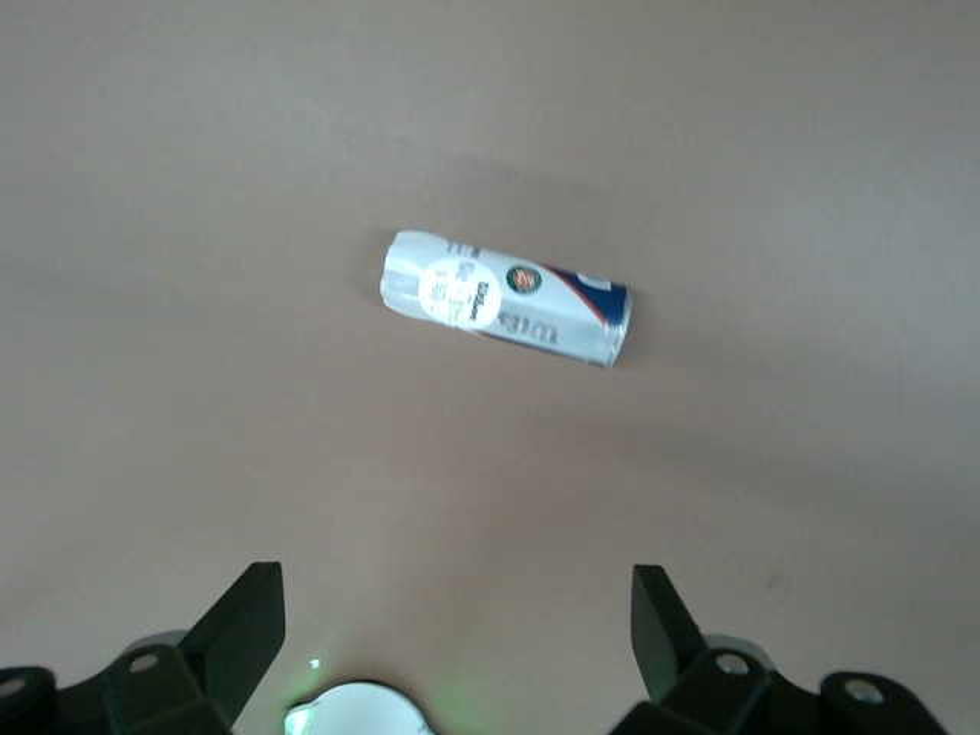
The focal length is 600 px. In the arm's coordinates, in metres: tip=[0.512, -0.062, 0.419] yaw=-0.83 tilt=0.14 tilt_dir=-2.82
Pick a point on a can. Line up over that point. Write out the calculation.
Can: pixel (444, 282)
Spot straight below the gripper: (509, 343)
Gap right in the picture ≈ -0.048 m
Gap up in the picture ≈ 0.067 m
Picture right, in the arm's axes = (cos(yaw), sin(yaw)) = (cos(-0.83), sin(-0.83)) = (0.675, -0.738)
Picture up, in the arm's axes = (-sin(yaw), cos(yaw)) = (0.738, 0.675)
Move = gap right × picture right + gap up × picture up = -0.048 × (0.675, -0.738) + 0.067 × (0.738, 0.675) = (0.017, 0.081) m
Goal = tip + move = (0.512, -0.062) + (0.017, 0.081) = (0.529, 0.019) m
Length of the move = √(0.017² + 0.081²) = 0.083 m
Lined up before the move (within 0.02 m)? 0.083 ≥ 0.02, so no
